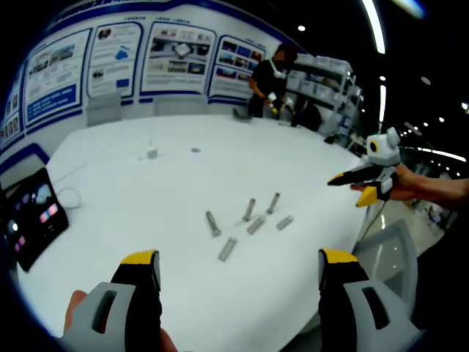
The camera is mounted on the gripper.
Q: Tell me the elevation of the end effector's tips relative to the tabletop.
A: 5.6 inches
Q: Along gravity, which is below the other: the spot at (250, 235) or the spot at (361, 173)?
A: The spot at (250, 235)
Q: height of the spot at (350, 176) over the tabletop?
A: 6.0 inches
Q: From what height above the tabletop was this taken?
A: 9.9 inches
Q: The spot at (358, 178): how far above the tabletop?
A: 6.2 inches
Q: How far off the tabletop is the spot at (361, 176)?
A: 6.5 inches
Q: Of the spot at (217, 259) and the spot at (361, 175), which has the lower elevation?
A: The spot at (217, 259)
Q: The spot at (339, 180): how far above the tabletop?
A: 5.2 inches
